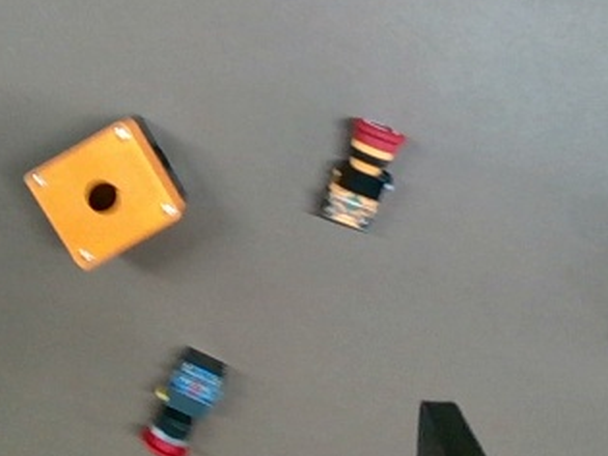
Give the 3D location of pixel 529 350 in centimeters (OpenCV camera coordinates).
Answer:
(17.3, 9.3, 59.4)

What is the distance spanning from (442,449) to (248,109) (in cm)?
42.5

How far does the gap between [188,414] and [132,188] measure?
7.37 inches

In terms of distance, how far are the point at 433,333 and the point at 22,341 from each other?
12.43 inches

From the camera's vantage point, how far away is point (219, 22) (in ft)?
1.70

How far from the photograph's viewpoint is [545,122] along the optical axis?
54.9cm

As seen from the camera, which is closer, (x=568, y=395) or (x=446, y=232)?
(x=446, y=232)

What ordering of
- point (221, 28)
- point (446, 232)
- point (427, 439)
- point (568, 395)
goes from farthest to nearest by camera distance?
1. point (568, 395)
2. point (446, 232)
3. point (221, 28)
4. point (427, 439)

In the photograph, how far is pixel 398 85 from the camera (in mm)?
537

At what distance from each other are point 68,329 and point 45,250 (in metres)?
0.07

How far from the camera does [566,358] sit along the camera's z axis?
0.60 meters

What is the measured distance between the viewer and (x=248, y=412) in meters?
0.59

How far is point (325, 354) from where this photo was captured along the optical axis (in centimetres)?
58.6

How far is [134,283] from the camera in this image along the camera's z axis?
56.5cm

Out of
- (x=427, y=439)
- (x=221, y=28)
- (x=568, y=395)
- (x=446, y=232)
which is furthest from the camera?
(x=568, y=395)

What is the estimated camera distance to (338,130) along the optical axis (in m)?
0.54

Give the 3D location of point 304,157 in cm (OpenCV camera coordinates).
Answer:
(0.0, -5.2, 54.7)

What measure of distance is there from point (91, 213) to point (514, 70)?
12.32 inches

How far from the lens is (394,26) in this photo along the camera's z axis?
0.53 meters

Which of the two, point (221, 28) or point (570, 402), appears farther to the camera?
point (570, 402)

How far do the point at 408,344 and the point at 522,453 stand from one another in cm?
13.0

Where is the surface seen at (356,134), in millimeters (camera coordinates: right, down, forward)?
(36, -66, 523)
